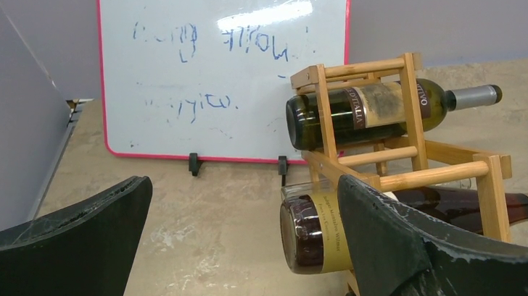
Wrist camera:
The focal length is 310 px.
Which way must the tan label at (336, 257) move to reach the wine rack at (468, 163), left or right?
right
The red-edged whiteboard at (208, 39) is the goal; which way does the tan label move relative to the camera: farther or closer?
farther
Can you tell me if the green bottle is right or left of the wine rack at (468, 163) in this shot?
left
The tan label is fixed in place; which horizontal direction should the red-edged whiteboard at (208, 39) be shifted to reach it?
right
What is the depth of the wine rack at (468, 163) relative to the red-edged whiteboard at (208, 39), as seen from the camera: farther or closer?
closer
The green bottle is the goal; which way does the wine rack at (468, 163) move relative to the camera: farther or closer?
farther
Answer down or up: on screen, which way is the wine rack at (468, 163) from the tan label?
up
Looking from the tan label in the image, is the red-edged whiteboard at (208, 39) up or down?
up
